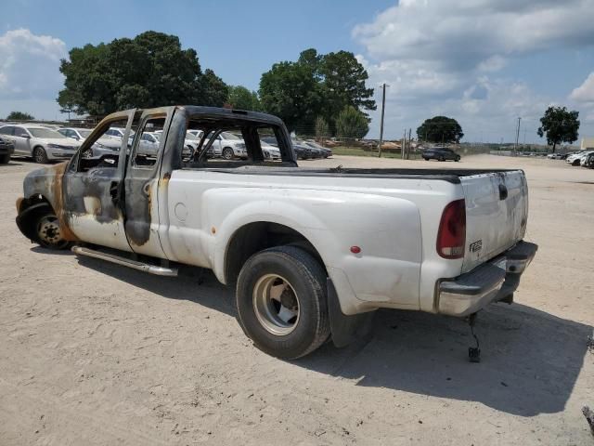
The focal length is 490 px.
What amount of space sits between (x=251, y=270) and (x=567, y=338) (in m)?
2.78

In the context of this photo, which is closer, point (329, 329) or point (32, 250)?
point (329, 329)

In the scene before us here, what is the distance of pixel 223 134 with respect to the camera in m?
5.88

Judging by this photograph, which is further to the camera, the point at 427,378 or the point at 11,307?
the point at 11,307

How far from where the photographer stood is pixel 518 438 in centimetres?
278

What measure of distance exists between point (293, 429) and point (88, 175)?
3822 millimetres

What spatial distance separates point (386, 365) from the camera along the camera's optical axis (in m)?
3.64

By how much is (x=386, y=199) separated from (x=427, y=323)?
182 cm

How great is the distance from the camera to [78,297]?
4.87 meters

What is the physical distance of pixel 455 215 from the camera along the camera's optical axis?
2934mm

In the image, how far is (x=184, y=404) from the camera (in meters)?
3.08

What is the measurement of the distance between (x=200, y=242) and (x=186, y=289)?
1.24m

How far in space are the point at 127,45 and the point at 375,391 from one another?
57441 mm

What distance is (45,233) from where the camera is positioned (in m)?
6.43

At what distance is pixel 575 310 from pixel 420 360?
2.15 meters

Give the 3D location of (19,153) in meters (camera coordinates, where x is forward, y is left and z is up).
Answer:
(21.08, 12.03, 3.00)

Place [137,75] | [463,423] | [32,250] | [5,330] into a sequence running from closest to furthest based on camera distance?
[463,423] < [5,330] < [32,250] < [137,75]

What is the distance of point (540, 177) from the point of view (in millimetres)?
23672

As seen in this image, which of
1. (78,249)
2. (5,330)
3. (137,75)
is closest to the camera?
(5,330)

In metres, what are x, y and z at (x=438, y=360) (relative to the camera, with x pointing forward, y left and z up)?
(3.72, -1.08, -1.06)

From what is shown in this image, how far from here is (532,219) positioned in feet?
33.8

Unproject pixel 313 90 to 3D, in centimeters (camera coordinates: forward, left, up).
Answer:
(7769, -260, 2117)

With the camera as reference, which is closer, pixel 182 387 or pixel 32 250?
pixel 182 387
